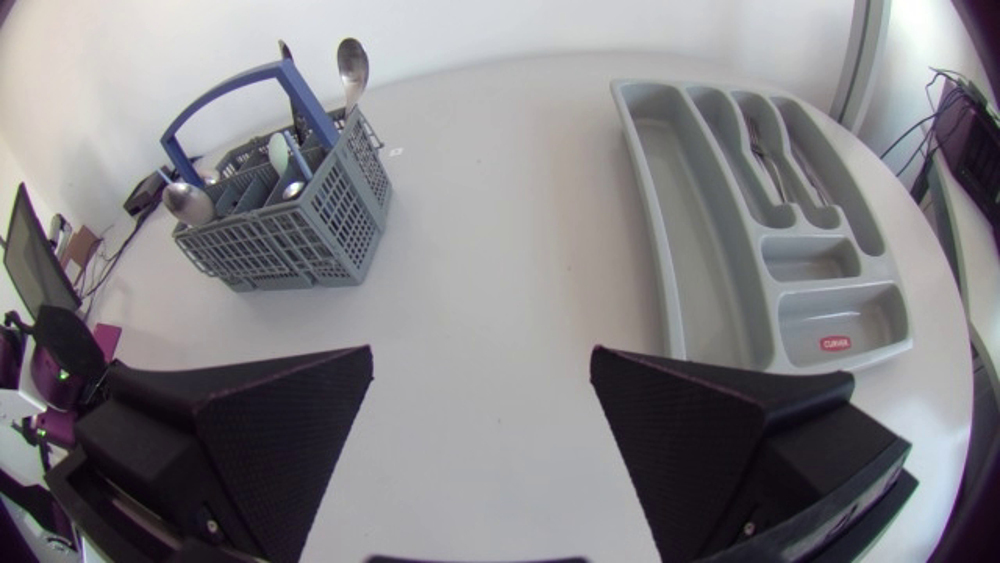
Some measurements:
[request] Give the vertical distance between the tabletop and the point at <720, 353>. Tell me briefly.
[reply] It's 0.0 centimeters up.
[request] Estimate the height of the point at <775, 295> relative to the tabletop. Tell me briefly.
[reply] Its height is 4.1 centimeters.
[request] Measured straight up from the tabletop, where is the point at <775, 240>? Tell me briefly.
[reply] It's 4.3 centimeters up.
